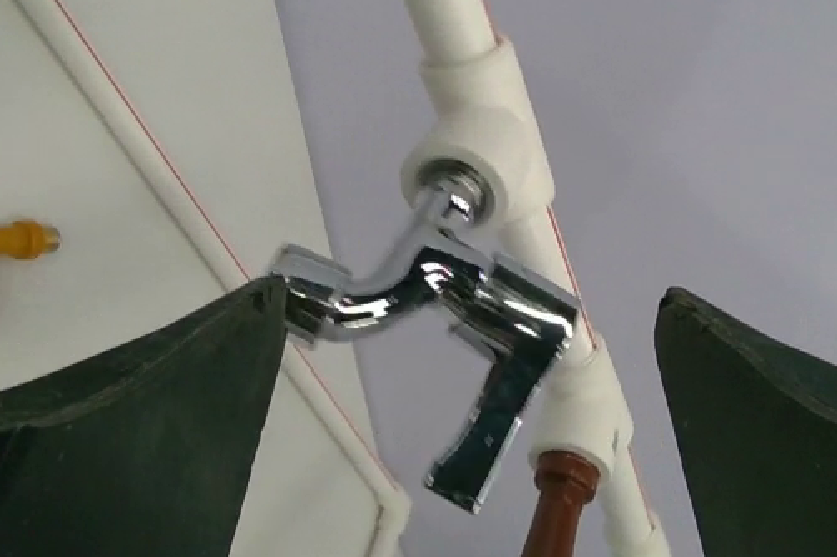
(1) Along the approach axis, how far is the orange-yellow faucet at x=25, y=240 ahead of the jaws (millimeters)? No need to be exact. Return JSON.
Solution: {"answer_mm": 179}
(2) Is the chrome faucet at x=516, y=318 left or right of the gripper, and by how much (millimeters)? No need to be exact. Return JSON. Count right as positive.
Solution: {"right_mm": 14}
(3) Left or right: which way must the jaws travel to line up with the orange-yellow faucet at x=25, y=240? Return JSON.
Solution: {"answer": "left"}
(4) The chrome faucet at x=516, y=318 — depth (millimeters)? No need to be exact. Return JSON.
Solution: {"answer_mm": 176}
